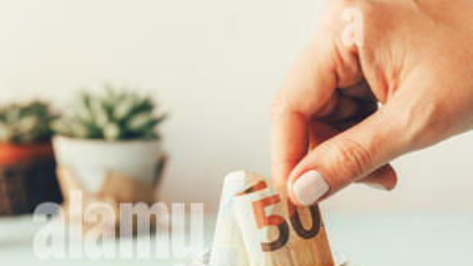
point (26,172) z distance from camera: 122 cm
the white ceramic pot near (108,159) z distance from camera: 113 cm
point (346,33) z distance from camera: 71 cm
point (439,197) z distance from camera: 130 cm
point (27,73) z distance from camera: 133 cm
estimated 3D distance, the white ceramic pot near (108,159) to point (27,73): 24 cm
